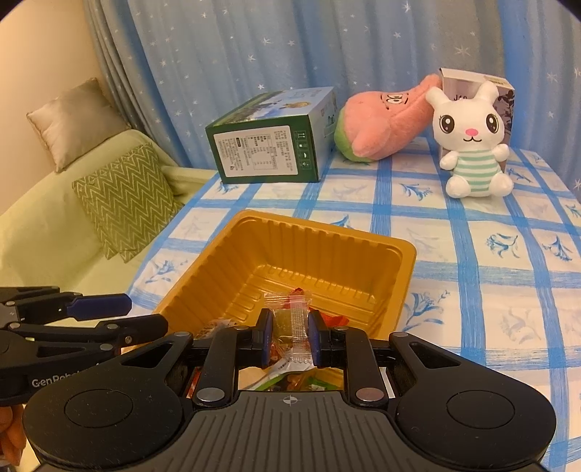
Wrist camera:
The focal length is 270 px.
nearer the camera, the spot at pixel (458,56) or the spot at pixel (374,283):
the spot at pixel (374,283)
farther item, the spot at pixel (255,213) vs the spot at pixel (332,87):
the spot at pixel (332,87)
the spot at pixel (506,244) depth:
28.7 centimeters
